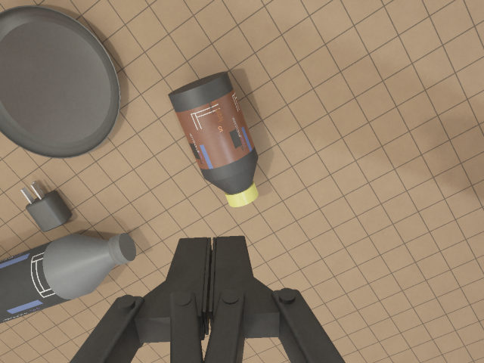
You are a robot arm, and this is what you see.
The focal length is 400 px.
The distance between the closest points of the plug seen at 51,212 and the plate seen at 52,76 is 0.03 metres.
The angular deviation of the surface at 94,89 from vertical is 90°.
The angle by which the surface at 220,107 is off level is 35°.
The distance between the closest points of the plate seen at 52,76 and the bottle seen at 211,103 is 0.05 metres.
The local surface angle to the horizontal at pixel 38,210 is 0°.
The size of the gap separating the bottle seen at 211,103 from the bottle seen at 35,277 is 0.11 metres.
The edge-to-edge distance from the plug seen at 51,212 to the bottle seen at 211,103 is 0.16 metres.
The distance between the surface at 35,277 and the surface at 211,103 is 0.25 metres.
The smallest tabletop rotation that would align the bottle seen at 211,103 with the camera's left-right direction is 70°.
